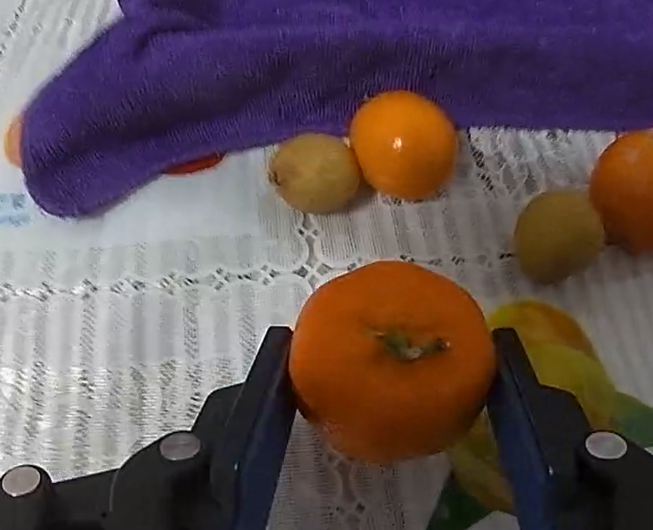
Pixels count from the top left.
1. At what distance from the camera does the surface at 593,5 appear? (Unit: centimetres) Number only.
21.2
2. Depth estimate for the surface at 157,306, please. (Unit: centimetres) Number only.
15.0
3. Is it the surface at 610,124 or the surface at 153,74 that's farther from the camera?
surface at 610,124
4. How much more remote from the camera is the surface at 140,204 than the surface at 336,501? (Unit: centimetres) Number only.
3.3
5. Can you tell how far the surface at 649,234 is from the camera? (Unit: centimetres) Number only.
14.8
6. Give an estimate of the distance between the surface at 610,124 and the surface at 153,74. (Unit: centimetres) Number only.
16.3
7. Estimate the real-world distance between the surface at 157,306 and the surface at 593,5. (Unit: centimetres) Number only.
22.5
